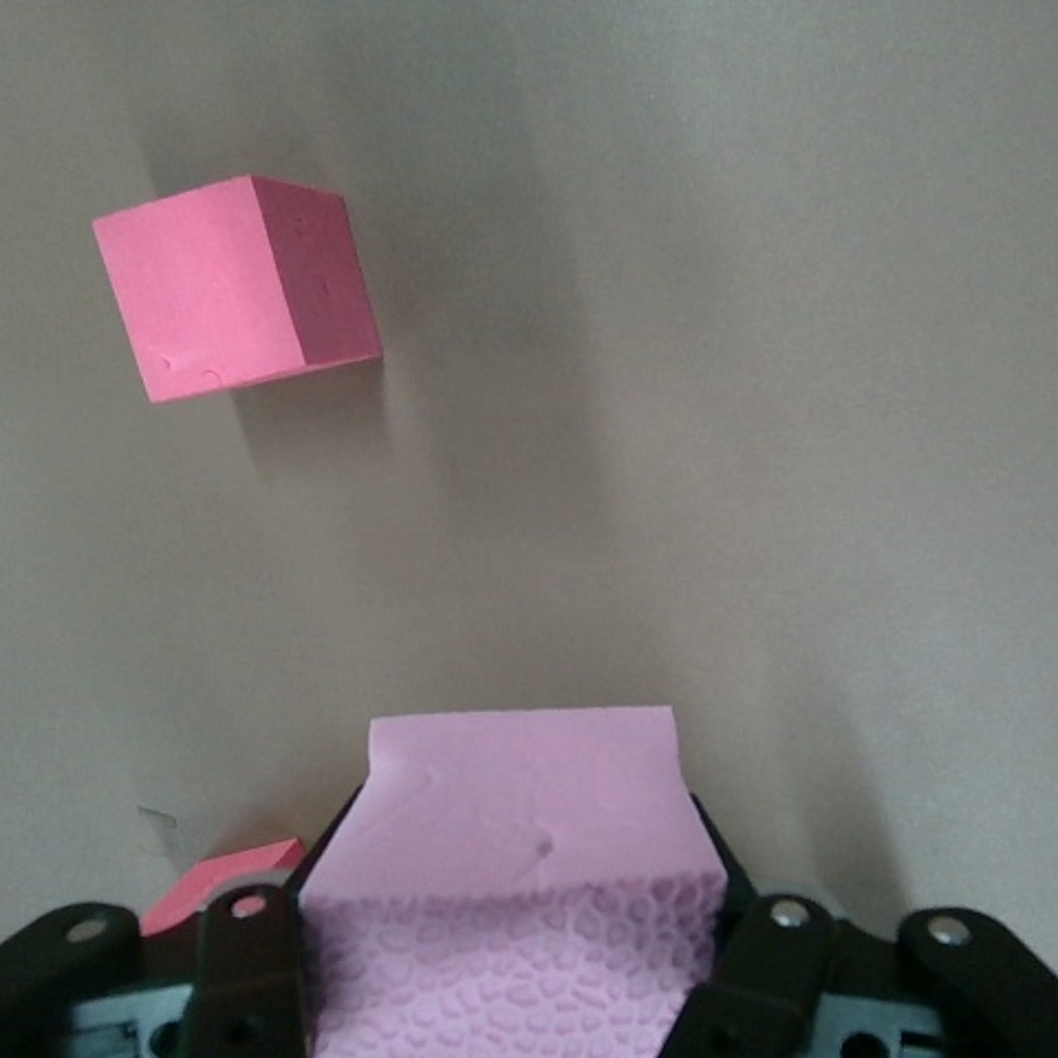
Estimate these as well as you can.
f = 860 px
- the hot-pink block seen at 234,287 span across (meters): 0.081
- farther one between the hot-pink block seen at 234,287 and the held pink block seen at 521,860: hot-pink block
